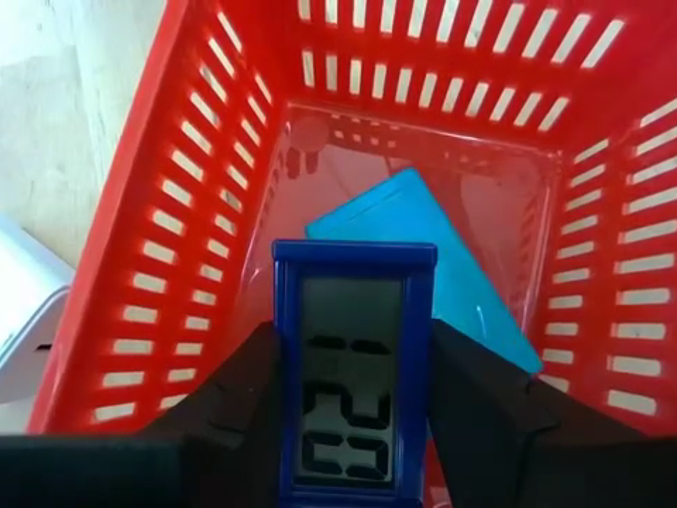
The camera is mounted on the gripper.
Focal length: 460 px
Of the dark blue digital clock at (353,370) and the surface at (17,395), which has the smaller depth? The dark blue digital clock at (353,370).
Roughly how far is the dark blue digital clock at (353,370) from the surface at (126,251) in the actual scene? 5.0 centimeters.
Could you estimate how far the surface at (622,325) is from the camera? 10.0 centimeters.
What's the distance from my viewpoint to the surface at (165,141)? 9.0 centimeters.
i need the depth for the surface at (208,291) 11.8 centimeters.
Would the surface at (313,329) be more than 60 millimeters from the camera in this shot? Yes.
